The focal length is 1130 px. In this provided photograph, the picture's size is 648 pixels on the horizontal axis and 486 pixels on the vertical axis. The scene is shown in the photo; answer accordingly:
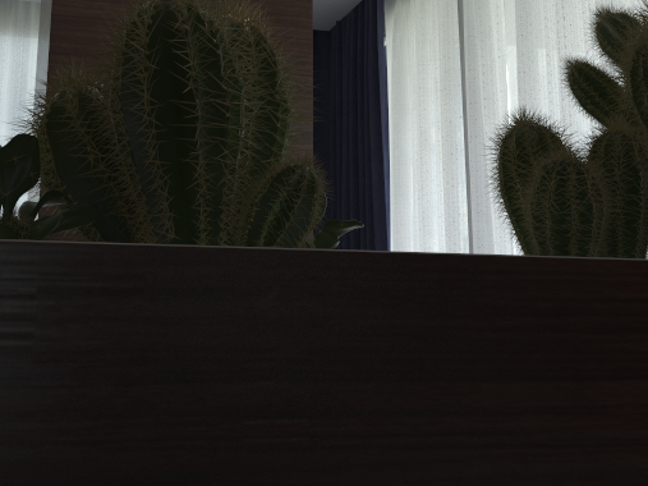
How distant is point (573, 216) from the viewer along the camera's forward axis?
0.68m

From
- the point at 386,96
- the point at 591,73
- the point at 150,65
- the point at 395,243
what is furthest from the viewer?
the point at 386,96

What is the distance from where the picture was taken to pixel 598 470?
0.62 metres

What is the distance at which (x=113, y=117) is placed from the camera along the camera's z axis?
614mm

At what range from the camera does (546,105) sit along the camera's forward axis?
11.6 feet

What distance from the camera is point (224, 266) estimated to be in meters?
0.57

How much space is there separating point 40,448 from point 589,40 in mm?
2947

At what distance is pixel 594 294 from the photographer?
632mm

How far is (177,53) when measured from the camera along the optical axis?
606mm

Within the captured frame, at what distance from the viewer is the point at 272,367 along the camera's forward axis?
0.57 metres

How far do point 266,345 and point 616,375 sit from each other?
20 centimetres

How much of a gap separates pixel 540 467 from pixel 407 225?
3.95 m

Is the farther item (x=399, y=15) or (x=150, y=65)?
(x=399, y=15)

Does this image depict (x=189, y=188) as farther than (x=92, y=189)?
No

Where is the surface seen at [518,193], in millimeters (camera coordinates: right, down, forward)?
(130, -33, 755)

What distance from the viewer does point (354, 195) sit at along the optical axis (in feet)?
15.9

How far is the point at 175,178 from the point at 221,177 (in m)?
0.02

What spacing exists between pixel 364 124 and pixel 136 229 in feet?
13.6

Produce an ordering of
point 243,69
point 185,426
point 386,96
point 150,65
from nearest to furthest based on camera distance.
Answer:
point 185,426 < point 150,65 < point 243,69 < point 386,96

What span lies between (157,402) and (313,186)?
0.16m

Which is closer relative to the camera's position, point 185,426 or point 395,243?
point 185,426

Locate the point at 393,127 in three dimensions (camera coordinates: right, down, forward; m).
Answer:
(0.28, -0.47, 4.60)

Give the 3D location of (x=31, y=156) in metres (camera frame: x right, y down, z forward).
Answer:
(-0.16, -0.05, 0.61)
